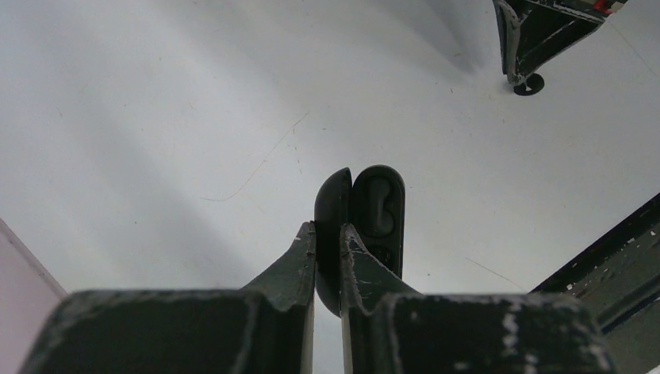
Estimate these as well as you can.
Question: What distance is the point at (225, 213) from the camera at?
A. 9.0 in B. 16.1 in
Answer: B

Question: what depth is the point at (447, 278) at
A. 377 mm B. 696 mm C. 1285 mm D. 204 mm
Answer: A

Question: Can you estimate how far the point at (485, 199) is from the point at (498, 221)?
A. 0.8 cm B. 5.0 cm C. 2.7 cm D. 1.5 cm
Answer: C

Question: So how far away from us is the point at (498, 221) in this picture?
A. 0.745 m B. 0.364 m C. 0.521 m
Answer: B

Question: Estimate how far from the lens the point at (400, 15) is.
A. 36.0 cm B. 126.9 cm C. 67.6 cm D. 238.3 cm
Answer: A

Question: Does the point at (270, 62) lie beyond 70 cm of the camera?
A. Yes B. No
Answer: B

